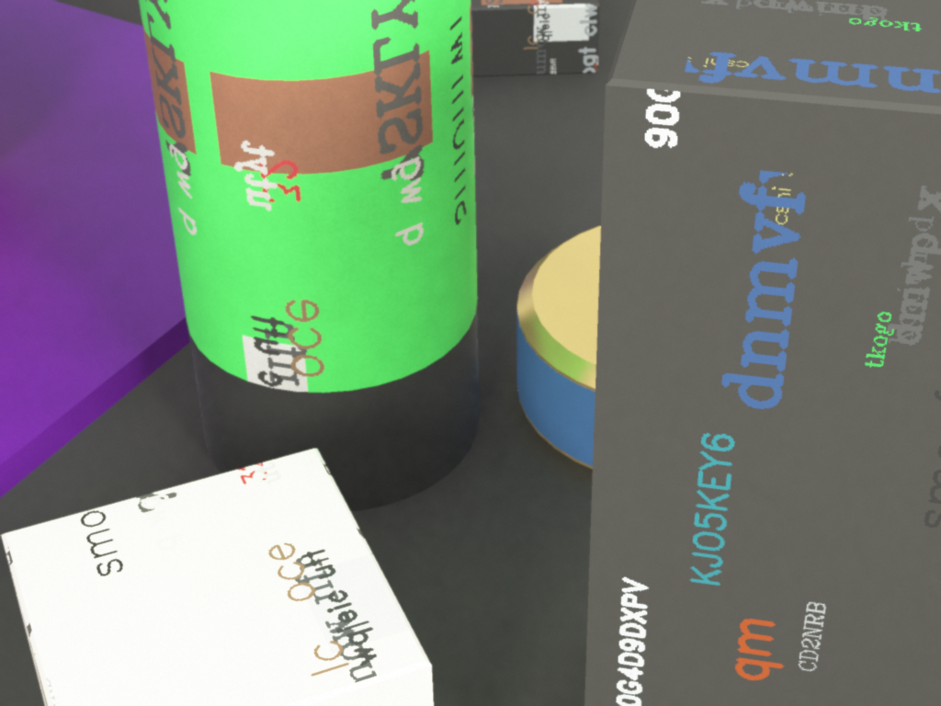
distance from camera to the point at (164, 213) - 53.5 cm.
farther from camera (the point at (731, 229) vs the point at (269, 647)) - The point at (269, 647).
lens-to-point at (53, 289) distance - 50.3 cm.
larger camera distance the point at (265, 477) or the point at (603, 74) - The point at (603, 74).
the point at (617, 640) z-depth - 31.0 cm.
